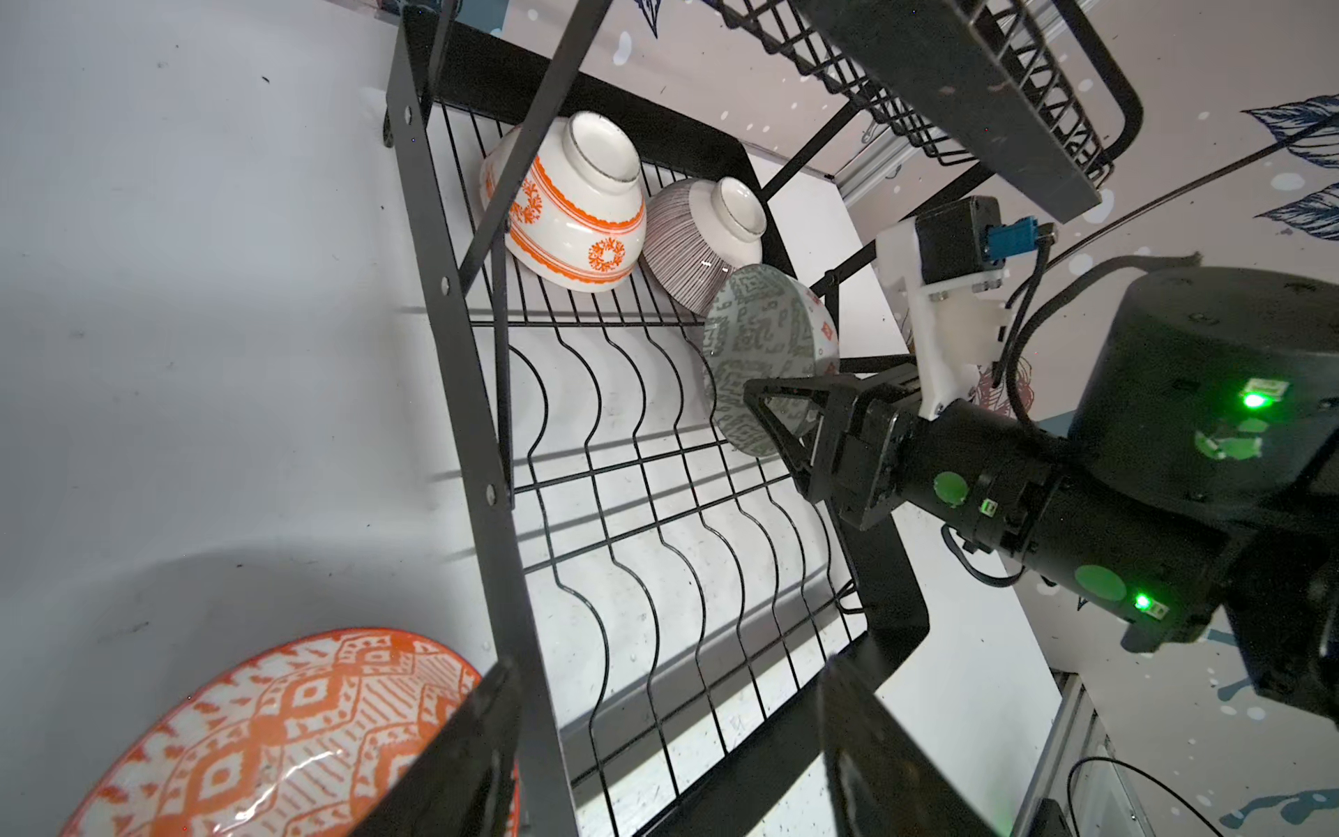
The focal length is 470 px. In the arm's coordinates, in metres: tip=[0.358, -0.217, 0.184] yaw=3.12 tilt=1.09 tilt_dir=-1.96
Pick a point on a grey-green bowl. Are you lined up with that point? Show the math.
Grey-green bowl: at (768, 340)
Where the gripper would land if it went straight down: (448, 686)
Gap right in the image ≈ 0.142 m
Gap up in the image ≈ 0.189 m
Image right, in the arm's axes = (cos(yaw), sin(yaw)) = (cos(3.12), sin(3.12)) = (-1.000, 0.022)
Image up, in the arm's axes = (-sin(yaw), cos(yaw)) = (-0.022, -1.000)
Move = gap right × image right + gap up × image up = 0.142 × (-1.000, 0.022) + 0.189 × (-0.022, -1.000) = (-0.146, -0.186) m
New position = tip + move = (0.358, -0.217) + (-0.146, -0.186) = (0.212, -0.403) m
Length of the move = √((-0.146)² + (-0.186)²) = 0.236 m
Lined up (within 0.02 m)? 0.236 ≥ 0.02, so no
